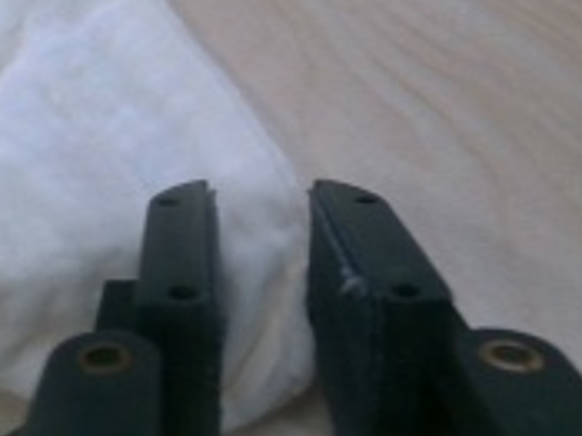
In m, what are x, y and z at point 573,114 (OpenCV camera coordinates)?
(0.045, -0.017, 0.123)

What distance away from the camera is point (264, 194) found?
9.7 cm

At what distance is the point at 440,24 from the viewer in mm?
132

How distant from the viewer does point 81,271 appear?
0.094 meters

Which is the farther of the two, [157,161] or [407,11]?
[407,11]

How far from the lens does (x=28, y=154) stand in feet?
0.351

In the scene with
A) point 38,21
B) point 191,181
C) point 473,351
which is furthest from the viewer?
point 38,21

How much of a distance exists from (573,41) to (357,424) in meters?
0.084

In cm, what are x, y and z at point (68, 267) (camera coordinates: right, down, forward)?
(-3.0, 0.7, 9.4)

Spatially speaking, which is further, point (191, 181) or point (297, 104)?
point (297, 104)

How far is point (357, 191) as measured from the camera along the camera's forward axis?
0.093m

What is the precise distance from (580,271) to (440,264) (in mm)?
20

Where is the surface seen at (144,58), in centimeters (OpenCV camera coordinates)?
(-2.4, -2.6, 11.5)

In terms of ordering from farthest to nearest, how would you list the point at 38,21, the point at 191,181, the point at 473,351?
1. the point at 38,21
2. the point at 191,181
3. the point at 473,351

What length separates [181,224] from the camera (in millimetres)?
85

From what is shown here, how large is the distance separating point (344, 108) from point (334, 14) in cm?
2.1

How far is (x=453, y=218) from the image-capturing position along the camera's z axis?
0.117 meters

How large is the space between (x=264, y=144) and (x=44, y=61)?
4.3 centimetres

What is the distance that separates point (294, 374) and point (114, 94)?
0.173ft

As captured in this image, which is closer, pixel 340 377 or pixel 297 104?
pixel 340 377

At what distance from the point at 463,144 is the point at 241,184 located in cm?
4.3

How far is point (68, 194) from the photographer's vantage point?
0.101 metres

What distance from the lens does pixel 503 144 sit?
12.2 cm
